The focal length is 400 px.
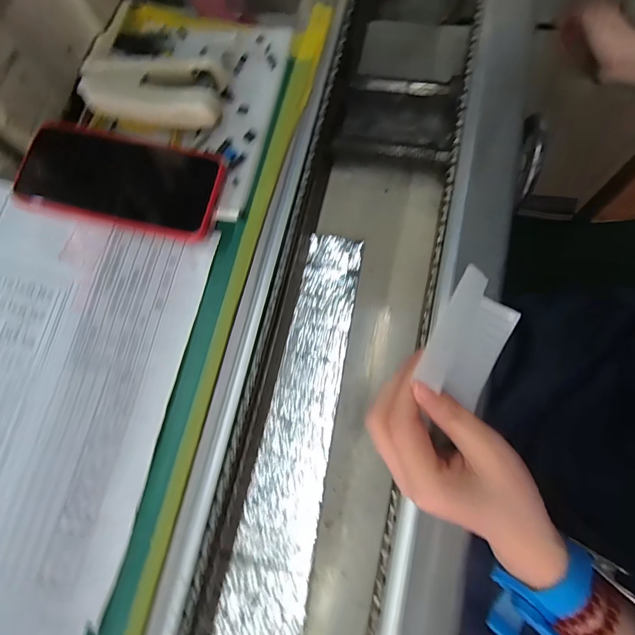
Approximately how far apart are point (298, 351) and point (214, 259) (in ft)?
0.432

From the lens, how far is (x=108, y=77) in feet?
1.091

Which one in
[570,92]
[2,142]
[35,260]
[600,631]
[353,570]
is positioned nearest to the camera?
[600,631]

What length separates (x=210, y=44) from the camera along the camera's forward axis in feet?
1.232

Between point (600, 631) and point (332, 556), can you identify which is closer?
point (600, 631)

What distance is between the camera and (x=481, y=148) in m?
0.332

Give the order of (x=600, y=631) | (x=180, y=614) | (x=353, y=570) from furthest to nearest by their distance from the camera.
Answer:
1. (x=353, y=570)
2. (x=180, y=614)
3. (x=600, y=631)

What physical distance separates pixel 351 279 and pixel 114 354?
23.5 centimetres

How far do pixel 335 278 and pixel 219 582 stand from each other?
1.017ft

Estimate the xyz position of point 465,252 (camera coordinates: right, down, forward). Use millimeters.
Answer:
(110, -48, 299)

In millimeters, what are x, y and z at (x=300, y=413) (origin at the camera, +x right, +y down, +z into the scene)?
(-17, 95, 398)

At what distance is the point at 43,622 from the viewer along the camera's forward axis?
270 mm

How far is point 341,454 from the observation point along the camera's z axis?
39.0 cm

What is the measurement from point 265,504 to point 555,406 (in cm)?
32.0

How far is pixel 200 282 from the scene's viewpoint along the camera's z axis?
338 millimetres

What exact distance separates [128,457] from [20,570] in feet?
0.320

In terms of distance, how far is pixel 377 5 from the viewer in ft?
1.748

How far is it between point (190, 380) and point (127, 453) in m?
0.070

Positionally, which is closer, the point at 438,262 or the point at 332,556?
the point at 438,262

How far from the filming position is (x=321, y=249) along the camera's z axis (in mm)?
439

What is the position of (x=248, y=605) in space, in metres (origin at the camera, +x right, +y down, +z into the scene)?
(-0.061, 0.256, 0.358)

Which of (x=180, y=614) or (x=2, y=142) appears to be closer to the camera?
(x=180, y=614)

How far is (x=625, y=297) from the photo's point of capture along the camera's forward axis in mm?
423
